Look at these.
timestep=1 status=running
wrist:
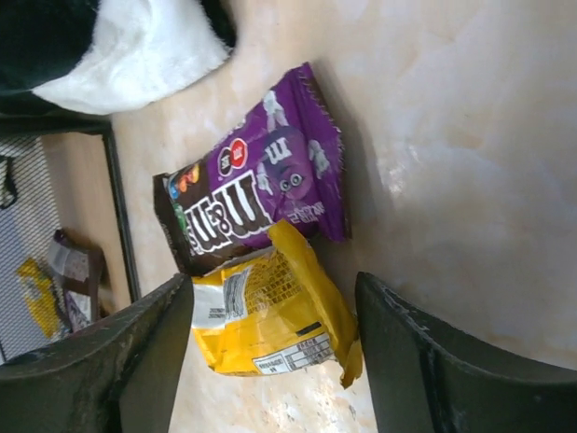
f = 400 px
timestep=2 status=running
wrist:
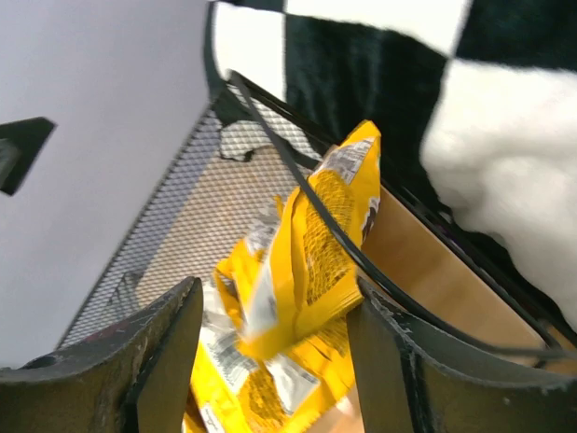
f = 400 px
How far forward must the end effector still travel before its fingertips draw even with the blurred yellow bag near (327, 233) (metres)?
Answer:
The blurred yellow bag near (327, 233) is 0.018 meters ahead.
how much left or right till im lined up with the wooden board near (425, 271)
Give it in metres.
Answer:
For the wooden board near (425, 271): 0.070 meters to the right.
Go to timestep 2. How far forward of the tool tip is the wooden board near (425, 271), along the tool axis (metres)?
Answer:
About 0.025 meters along the axis.
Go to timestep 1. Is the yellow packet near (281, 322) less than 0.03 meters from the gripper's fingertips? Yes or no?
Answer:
Yes.
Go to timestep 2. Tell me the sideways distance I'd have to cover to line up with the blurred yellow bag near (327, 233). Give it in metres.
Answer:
0.021 meters to the right, approximately.
